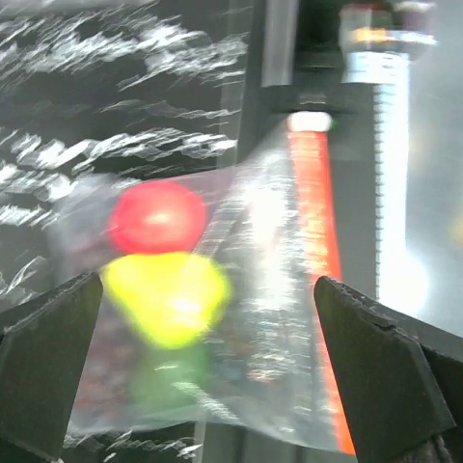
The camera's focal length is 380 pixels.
[request] One statement says the apple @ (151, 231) is right of the image centre; another says it is left. Which should be rejected, the first or the second?
[reply] The first
[request] To push the apple aside, should the gripper travel along the left or right part of the frame?
[reply] Left
